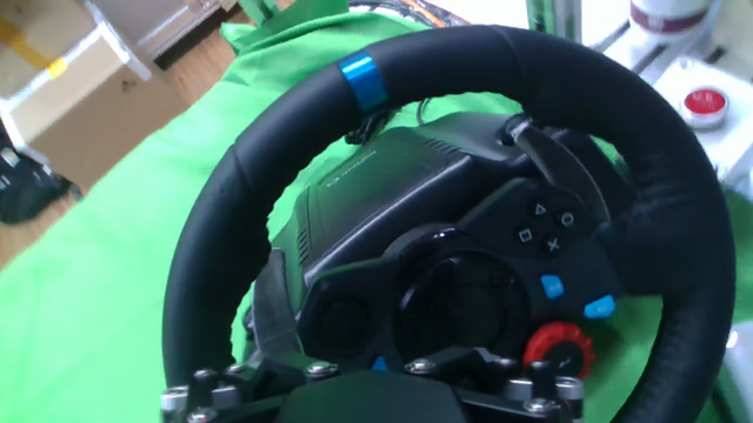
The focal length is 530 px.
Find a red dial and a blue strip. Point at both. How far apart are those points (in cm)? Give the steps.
Red dial: pixel (560, 344), depth ≈ 26.8 cm
Blue strip: pixel (357, 65), depth ≈ 21.0 cm
Difference in the image plane ≈ 16.0 cm
Depth difference = 26.8 - 21.0 = 5.8 cm
Total distance = √(difference in the image plane² + depth difference²) = √(16.0² + 5.8²) = 17.0 cm
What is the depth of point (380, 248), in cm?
30.9
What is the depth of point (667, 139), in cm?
23.8
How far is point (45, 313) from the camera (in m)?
0.547
